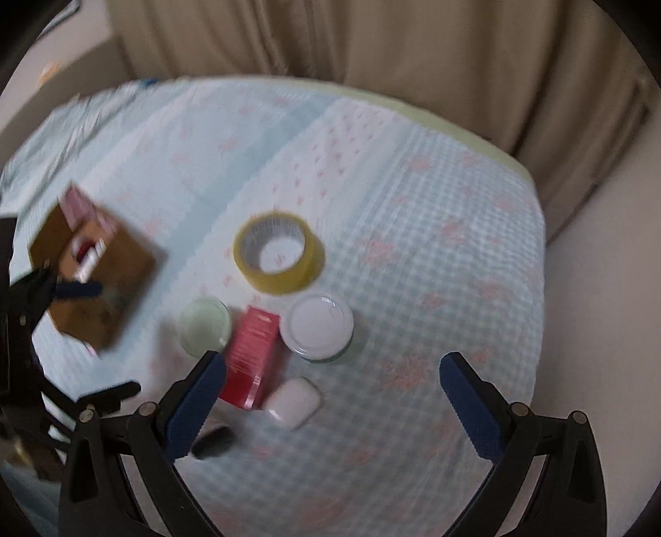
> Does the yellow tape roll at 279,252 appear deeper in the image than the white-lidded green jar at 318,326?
yes
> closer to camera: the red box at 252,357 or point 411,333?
the red box at 252,357
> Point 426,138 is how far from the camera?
41.9 cm
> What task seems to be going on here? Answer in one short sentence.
A gripper seems to be about to pick up one of the small items on the patterned cloth.
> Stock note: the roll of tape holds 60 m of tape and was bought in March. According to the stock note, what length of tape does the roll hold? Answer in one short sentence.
The roll holds 60 m of tape.
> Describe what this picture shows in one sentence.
A robot gripper with dark blue pads hovers over a bed-like surface with a pale blue checked and floral cover, on which lie a roll of yellow tape, a red box, a round white-lidded container, other small items and an open cardboard box.
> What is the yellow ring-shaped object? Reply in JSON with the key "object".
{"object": "roll of tape"}
